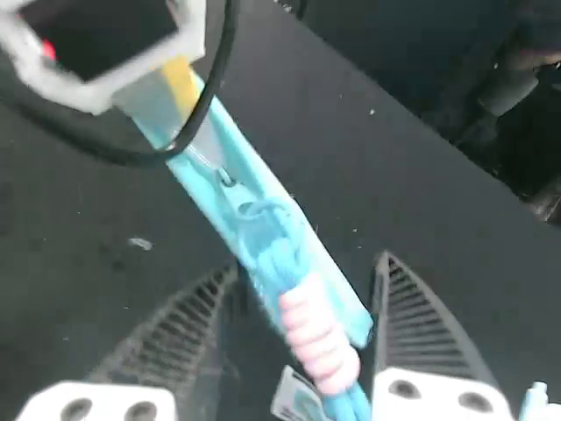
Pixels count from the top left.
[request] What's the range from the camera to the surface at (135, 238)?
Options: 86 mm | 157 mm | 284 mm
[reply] 284 mm
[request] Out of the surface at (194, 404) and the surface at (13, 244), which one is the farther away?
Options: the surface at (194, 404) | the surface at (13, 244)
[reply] the surface at (13, 244)
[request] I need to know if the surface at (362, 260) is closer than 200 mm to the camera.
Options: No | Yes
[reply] No
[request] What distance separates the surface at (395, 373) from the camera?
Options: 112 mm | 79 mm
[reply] 79 mm
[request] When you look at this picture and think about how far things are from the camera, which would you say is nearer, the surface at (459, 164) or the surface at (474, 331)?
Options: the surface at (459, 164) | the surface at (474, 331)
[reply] the surface at (474, 331)
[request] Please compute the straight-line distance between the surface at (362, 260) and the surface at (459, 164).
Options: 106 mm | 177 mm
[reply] 177 mm
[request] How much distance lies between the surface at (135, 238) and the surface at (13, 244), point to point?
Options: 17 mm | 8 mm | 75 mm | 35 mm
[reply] 75 mm
